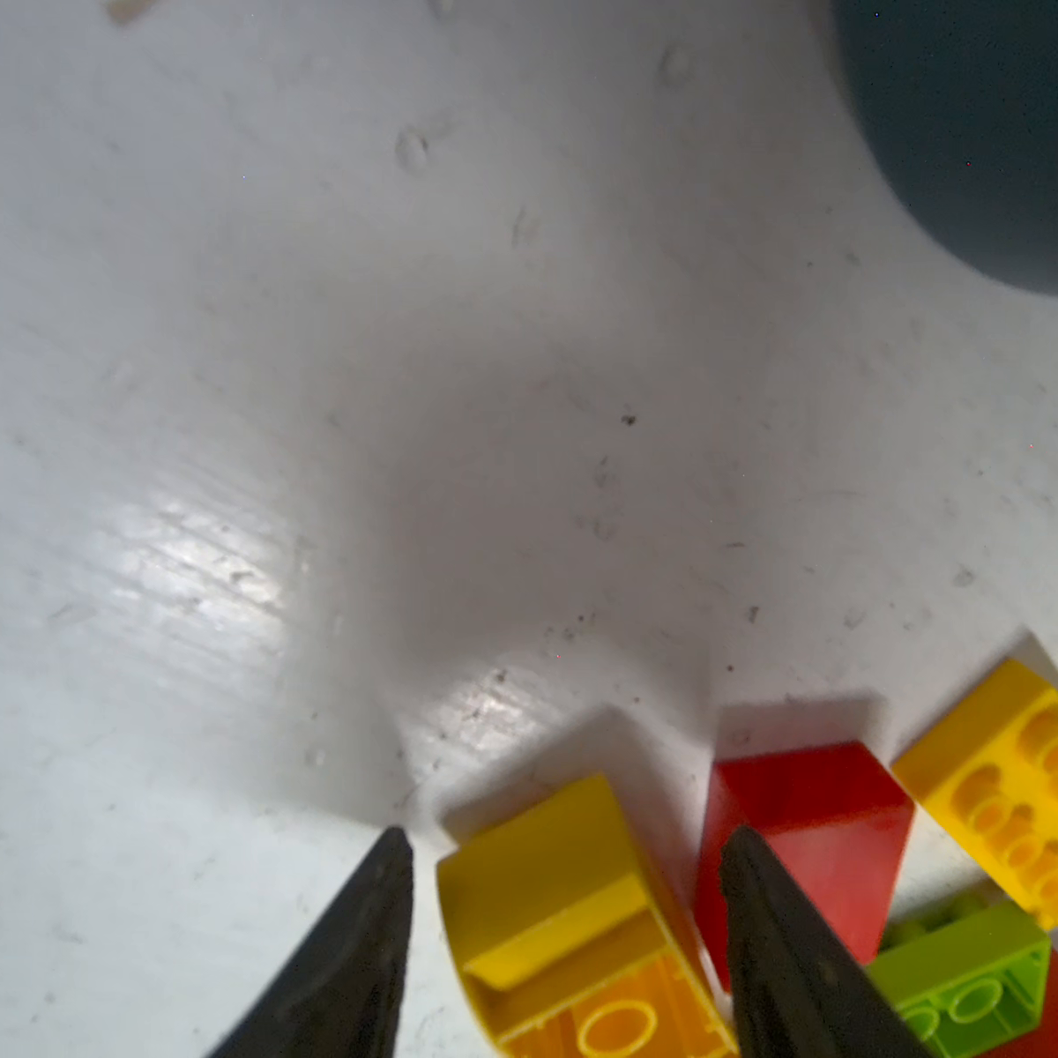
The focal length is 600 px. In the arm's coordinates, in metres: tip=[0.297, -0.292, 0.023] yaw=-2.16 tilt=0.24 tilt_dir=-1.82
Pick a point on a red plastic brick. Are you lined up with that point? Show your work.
Red plastic brick: pixel (801, 825)
Going straight down, the gripper lands at: (560, 860)
Offset right in the image ≈ 0.040 m
Offset up in the image ≈ 0.001 m
Image right, in the arm's axes = (cos(yaw), sin(yaw)) = (cos(-2.16), sin(-2.16)) = (-0.556, -0.831)
Image up, in the arm's axes = (-sin(yaw), cos(yaw)) = (0.831, -0.556)
Move = offset right · image right + offset up · image up = 0.040 · (-0.556, -0.831) + 0.001 · (0.831, -0.556) = (-0.021, -0.034) m
Goal = tip + move = (0.297, -0.292) + (-0.021, -0.034) = (0.276, -0.326) m
Length of the move = √((-0.021)² + (-0.034)²) = 0.040 m
Lined up (within 0.02 m)? 0.040 ≥ 0.02, so no
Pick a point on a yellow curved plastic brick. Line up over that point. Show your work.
Yellow curved plastic brick: pixel (564, 915)
Going straight down, the gripper lands at: (560, 860)
Offset right in the image ≈ 0.000 m
Offset up in the image ≈ -0.005 m
Image right, in the arm's axes = (cos(yaw), sin(yaw)) = (cos(-2.16), sin(-2.16)) = (-0.556, -0.831)
Image up, in the arm's axes = (-sin(yaw), cos(yaw)) = (0.831, -0.556)
Move = offset right · image right + offset up · image up = 0.000 · (-0.556, -0.831) + (-0.005) · (0.831, -0.556) = (-0.004, 0.003) m
Goal = tip + move = (0.297, -0.292) + (-0.004, 0.003) = (0.293, -0.289) m
Length of the move = √((-0.004)² + 0.003²) = 0.005 m
Lined up to begin with (within 0.02 m)? 0.005 < 0.02, so yes
